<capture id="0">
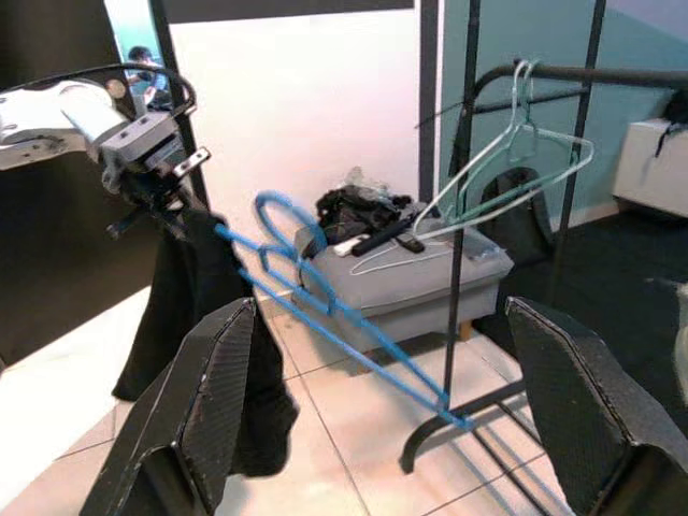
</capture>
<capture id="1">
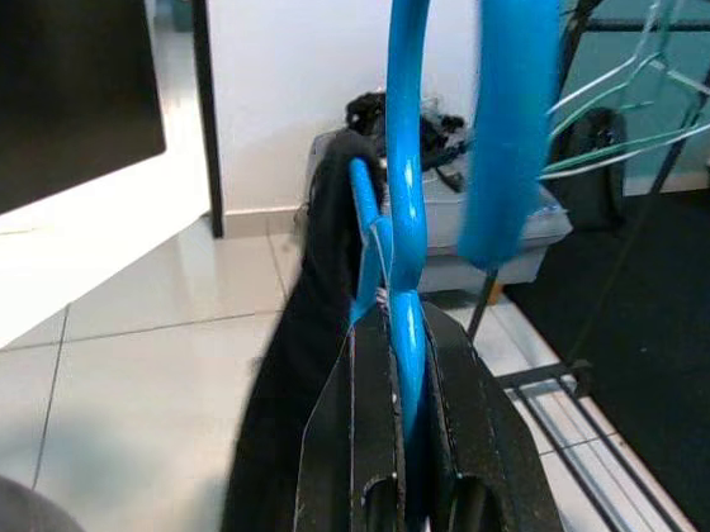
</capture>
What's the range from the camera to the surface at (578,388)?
42.2 inches

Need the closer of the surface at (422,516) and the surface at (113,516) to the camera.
the surface at (422,516)

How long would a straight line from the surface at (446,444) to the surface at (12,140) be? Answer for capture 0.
39.3 inches

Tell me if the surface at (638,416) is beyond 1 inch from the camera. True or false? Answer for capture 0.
true

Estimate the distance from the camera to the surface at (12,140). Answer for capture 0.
14.9 inches

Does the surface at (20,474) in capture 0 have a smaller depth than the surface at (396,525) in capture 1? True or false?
false

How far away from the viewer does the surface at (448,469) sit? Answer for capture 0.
38.2 inches

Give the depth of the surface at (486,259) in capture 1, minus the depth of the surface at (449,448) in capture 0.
-37.2 inches

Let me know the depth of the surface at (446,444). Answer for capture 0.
40.1 inches

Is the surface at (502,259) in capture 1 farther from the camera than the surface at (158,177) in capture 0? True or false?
false

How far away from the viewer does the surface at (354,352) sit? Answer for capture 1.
3.2 inches

